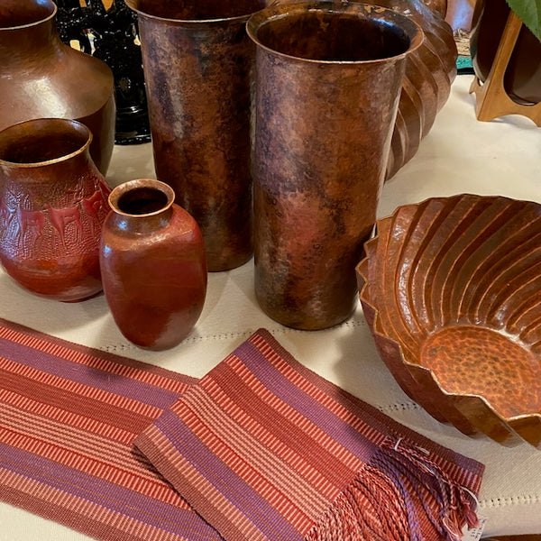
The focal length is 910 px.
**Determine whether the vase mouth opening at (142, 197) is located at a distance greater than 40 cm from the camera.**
Yes

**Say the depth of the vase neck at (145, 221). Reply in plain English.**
The distance from the camera to the vase neck at (145, 221) is 78.6 cm.

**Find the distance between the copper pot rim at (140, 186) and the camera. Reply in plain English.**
The camera sees the copper pot rim at (140, 186) at a depth of 82.6 cm.

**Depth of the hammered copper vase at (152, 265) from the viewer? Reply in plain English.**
Relative to the camera, the hammered copper vase at (152, 265) sits at a depth of 79.3 cm.

